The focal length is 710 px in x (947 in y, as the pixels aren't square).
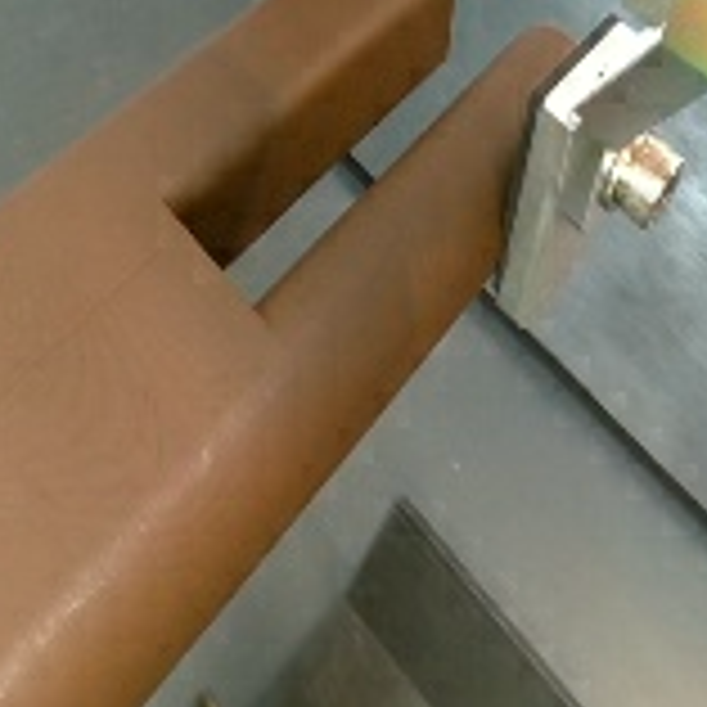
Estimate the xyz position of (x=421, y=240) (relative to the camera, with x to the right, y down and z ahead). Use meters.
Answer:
(0.012, -0.015, 0.125)

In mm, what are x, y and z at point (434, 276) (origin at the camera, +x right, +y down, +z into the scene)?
(14, -10, 125)

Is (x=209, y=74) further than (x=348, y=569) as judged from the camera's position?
No

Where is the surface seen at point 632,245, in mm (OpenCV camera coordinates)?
(142, -41, 355)

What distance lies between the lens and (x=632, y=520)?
1.121ft

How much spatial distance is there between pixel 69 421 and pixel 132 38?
322 mm

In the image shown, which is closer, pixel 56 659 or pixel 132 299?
pixel 56 659

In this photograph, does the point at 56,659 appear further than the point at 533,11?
No

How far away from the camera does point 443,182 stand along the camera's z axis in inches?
5.10

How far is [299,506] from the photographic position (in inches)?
4.54

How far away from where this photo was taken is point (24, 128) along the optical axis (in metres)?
0.350

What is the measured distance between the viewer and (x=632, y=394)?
35.2cm

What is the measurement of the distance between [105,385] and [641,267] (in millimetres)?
311

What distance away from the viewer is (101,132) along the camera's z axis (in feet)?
0.411

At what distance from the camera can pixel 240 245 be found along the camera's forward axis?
5.44 inches

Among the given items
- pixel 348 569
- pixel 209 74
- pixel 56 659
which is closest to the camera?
pixel 56 659

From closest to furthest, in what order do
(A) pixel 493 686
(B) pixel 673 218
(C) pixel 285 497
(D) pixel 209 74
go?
(C) pixel 285 497 < (D) pixel 209 74 < (A) pixel 493 686 < (B) pixel 673 218

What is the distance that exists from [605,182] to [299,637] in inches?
8.65

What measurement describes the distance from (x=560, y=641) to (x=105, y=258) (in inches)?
10.13

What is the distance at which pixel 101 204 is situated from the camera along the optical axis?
0.386 ft

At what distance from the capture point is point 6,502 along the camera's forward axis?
0.309ft

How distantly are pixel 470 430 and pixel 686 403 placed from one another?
0.346ft

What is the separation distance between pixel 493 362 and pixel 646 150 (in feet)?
0.866
